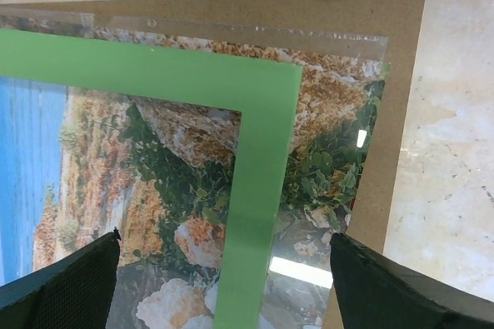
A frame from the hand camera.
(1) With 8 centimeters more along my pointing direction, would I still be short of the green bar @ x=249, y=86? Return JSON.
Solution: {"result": false}
